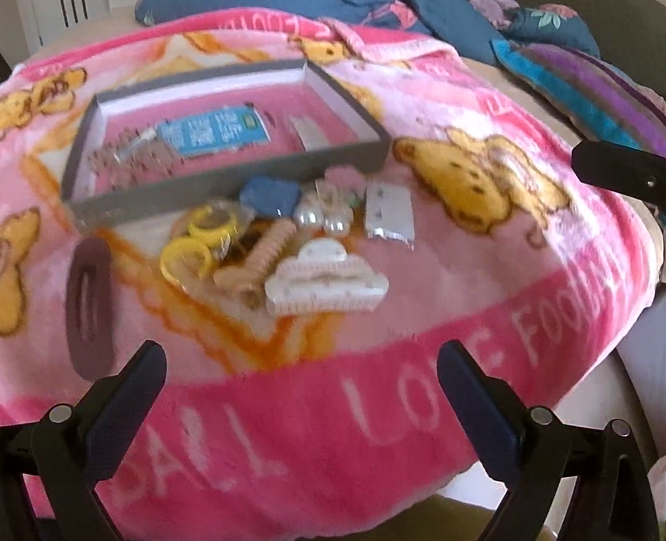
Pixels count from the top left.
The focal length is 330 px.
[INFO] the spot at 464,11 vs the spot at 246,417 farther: the spot at 464,11
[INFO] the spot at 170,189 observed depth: 238 millimeters
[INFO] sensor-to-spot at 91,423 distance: 58 millimeters
